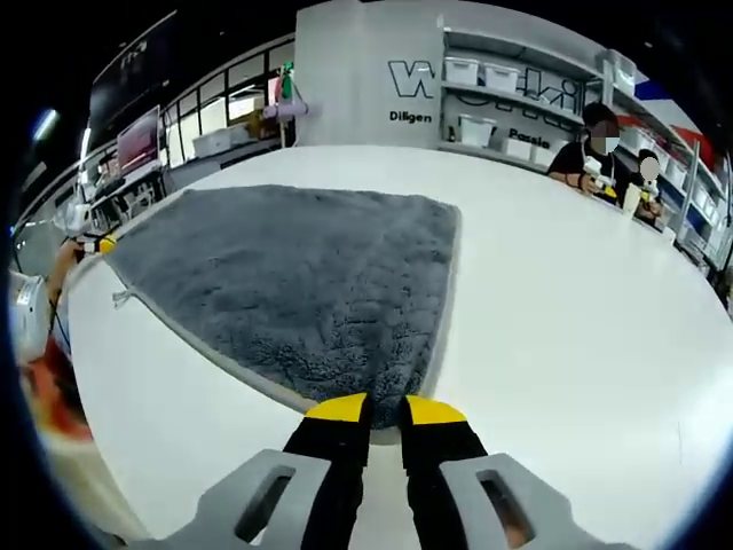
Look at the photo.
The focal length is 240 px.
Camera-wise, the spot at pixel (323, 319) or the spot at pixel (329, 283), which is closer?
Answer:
the spot at pixel (323, 319)
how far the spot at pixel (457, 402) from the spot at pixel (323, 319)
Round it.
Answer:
10 cm
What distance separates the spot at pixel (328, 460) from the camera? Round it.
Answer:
6 cm
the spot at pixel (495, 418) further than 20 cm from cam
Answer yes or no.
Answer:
no
